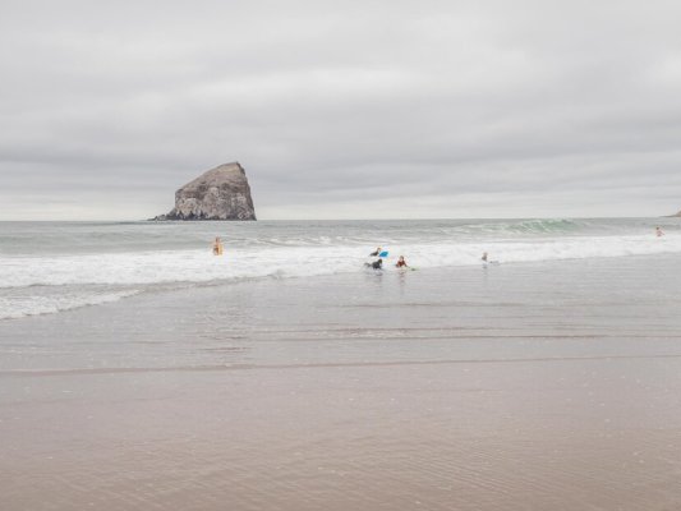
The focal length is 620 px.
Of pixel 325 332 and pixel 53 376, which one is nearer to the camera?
pixel 53 376

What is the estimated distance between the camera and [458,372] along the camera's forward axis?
7.02m

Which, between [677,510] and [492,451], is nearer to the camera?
[677,510]

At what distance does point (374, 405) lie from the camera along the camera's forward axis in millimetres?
5763

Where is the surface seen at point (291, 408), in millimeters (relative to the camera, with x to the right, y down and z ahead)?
(-449, 1414, 5694)

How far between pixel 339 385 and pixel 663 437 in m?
3.04

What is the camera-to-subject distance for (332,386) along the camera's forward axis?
6445mm

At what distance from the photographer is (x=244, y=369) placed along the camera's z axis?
23.6 feet

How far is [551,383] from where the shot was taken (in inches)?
256

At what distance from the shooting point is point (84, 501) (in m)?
3.82

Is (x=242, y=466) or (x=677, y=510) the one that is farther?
(x=242, y=466)

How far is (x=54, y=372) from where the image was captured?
7.11 metres

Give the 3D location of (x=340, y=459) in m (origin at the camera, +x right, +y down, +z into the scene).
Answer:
(0.00, 1.48, 4.47)

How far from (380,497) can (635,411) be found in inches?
115

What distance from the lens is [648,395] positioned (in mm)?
6037

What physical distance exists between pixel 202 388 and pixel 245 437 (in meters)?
1.59

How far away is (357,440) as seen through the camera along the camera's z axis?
15.9 ft

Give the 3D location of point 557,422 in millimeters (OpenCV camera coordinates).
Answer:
(1862, 1430, 5279)

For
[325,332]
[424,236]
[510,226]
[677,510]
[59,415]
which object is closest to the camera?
[677,510]

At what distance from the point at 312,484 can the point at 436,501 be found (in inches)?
32.2

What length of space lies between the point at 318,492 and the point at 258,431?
1.23 meters

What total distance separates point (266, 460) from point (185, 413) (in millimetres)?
1388

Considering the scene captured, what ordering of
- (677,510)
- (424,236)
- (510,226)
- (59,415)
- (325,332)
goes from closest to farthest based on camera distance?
(677,510) → (59,415) → (325,332) → (424,236) → (510,226)
